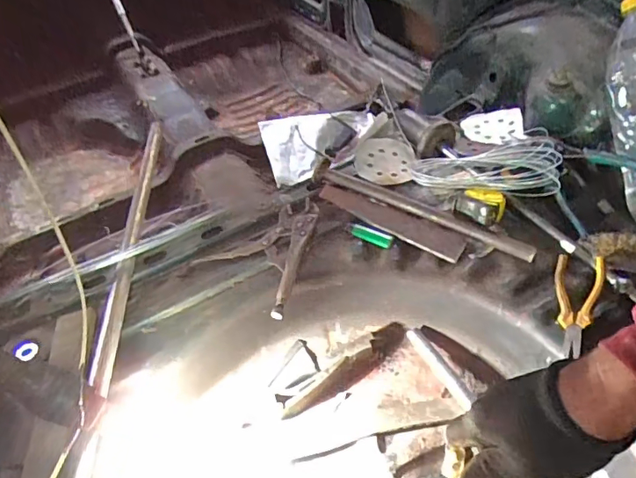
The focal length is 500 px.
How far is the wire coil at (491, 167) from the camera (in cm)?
81.2
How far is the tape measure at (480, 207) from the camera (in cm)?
77.5
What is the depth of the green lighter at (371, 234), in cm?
79.3
